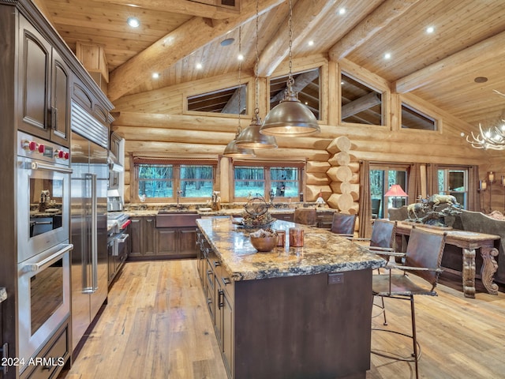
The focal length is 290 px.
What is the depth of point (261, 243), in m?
2.031
